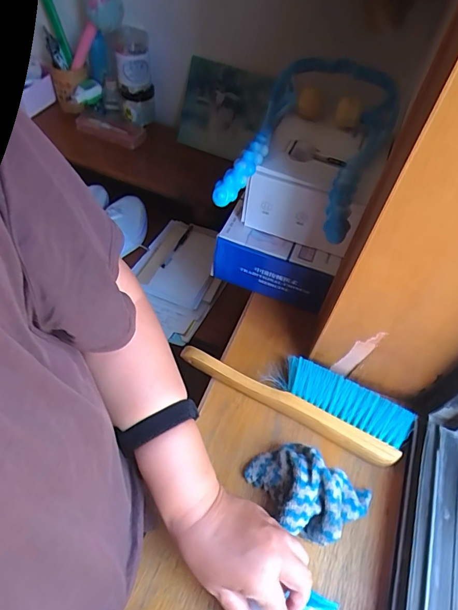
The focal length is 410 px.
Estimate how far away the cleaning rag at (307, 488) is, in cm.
46.2
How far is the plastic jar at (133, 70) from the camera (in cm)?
100.0
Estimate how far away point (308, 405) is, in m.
0.532
